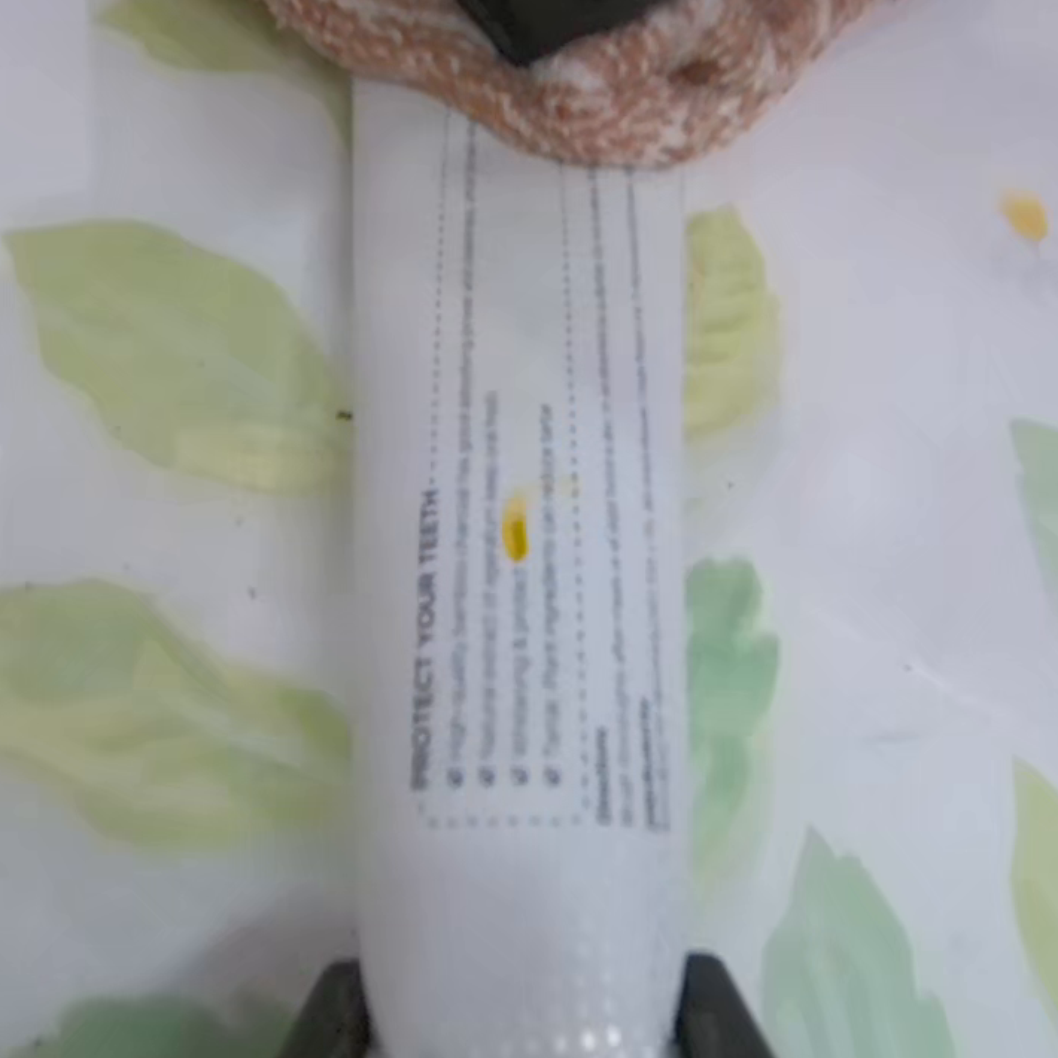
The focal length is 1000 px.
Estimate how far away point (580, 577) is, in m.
0.107
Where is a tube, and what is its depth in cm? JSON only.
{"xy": [517, 258], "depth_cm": 12.3}
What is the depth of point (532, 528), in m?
0.109
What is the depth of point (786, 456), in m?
0.128
